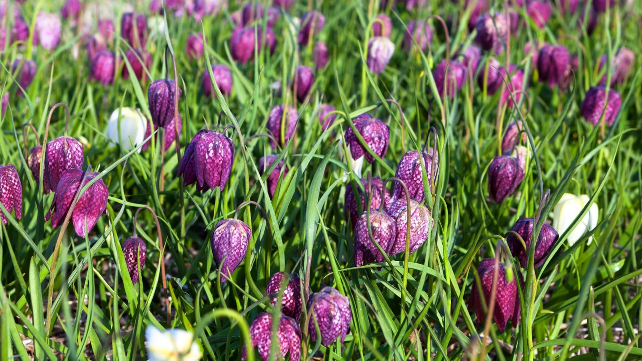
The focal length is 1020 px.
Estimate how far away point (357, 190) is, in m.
0.582
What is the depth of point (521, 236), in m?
0.544
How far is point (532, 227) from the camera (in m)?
0.548
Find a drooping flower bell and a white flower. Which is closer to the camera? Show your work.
Drooping flower bell: pixel (501, 296), depth ≈ 53.1 cm
White flower: pixel (570, 213), depth ≈ 61.6 cm
Depths: 53.1 < 61.6
Closer to the camera: drooping flower bell
